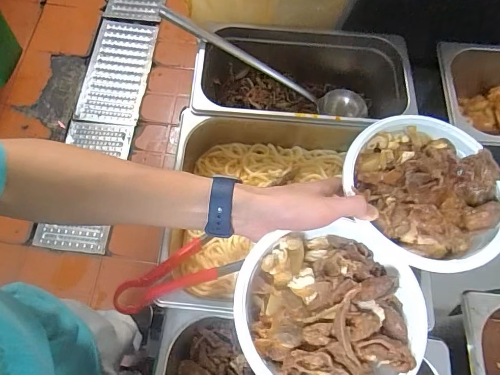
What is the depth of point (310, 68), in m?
0.55
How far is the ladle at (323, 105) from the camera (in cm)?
60.2
